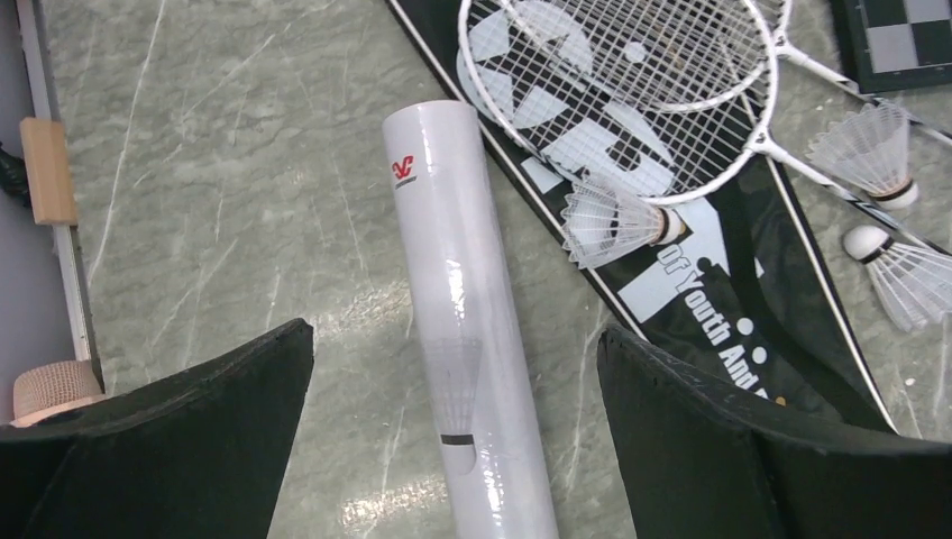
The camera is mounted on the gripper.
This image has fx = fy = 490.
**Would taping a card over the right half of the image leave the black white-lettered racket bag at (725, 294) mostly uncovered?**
no

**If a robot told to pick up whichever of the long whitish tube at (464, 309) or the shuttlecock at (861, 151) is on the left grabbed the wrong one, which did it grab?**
the shuttlecock

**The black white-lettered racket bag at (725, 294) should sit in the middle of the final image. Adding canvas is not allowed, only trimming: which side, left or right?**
left

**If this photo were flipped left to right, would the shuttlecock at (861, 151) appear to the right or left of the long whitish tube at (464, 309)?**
left

